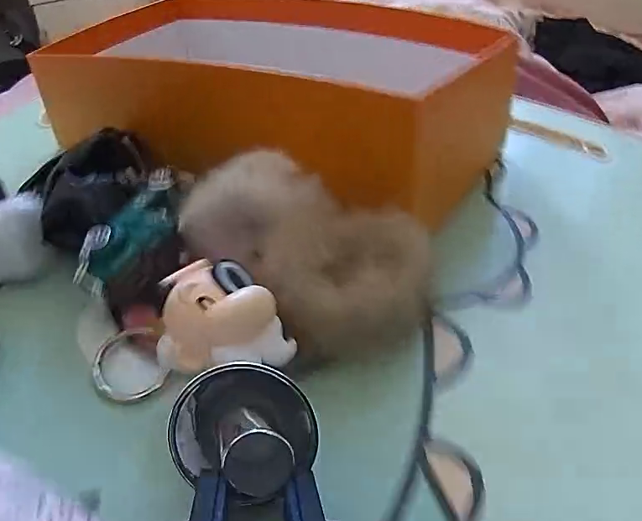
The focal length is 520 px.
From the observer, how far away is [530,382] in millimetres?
166

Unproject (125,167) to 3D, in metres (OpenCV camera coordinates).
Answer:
(-0.091, -0.047, 0.233)

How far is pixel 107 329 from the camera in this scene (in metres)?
0.19

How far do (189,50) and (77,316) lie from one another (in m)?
0.25

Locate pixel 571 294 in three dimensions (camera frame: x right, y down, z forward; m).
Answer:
(0.106, 0.010, 0.200)

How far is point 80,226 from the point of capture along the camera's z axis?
0.677ft

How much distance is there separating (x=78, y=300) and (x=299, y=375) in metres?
0.11

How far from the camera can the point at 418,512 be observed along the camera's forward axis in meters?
0.13

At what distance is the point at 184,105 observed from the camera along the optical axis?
0.23 m

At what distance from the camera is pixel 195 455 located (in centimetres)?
12.4

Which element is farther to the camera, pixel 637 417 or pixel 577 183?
pixel 577 183

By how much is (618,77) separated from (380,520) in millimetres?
795

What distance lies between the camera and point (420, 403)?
16.2 cm

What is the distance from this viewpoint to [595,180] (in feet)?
0.91

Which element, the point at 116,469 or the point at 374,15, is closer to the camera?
the point at 116,469

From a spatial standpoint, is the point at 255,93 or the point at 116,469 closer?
the point at 116,469

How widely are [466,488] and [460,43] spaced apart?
9.46 inches

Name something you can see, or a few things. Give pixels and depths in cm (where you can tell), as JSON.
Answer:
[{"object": "key ring", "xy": [128, 367]}, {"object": "small metal bell", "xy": [244, 419], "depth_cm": 12.2}]
